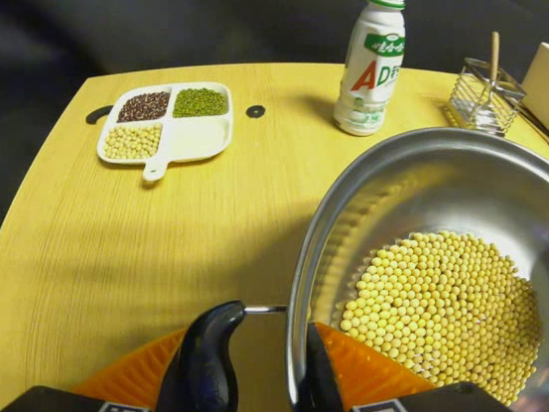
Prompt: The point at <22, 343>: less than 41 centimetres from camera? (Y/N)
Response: Y.

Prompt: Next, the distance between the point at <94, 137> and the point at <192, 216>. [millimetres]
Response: Looks like 205 millimetres.

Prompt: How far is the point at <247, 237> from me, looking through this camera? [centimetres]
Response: 28 centimetres from the camera.

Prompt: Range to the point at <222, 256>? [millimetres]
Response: Roughly 270 millimetres.

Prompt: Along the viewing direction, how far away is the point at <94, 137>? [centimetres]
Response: About 36 centimetres from the camera.

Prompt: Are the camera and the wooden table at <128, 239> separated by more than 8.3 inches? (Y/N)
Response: Y.

